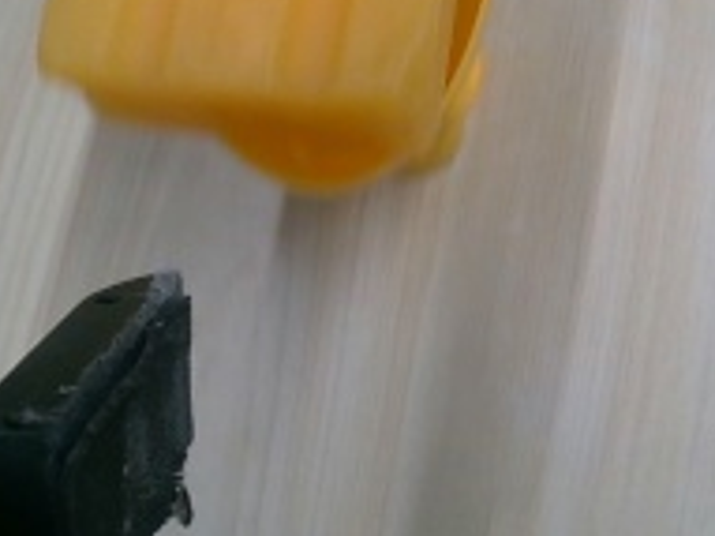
please estimate depth for the spot at [177, 61]
Report lengths in m. No need to be exact. Just the number.
=> 0.14
Estimate how far from the lens the spot at [28, 95] is. Report lengths in m. No need to be exact. Just the number.
=> 0.24
Checking: how far is the spot at [694, 215] from my camera right now? Report lengths in m. No need to be exact. Just the number.
=> 0.20
Say how far the spot at [597, 414] is from the spot at [28, 95]. Report lengths in m. No need to be exact. Just the number.
=> 0.19
